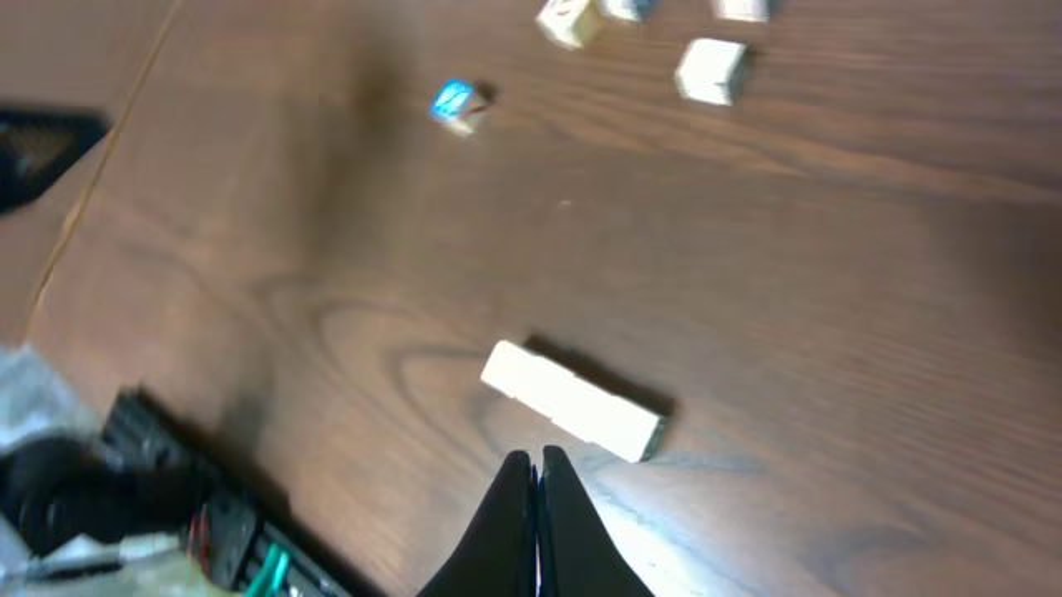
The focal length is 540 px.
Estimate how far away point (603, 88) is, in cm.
42.4
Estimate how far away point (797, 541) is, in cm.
29.2
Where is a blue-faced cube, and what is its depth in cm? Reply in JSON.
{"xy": [458, 106], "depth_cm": 44.9}
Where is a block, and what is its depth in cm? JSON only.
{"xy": [709, 73], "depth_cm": 35.3}
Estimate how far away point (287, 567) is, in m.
0.43
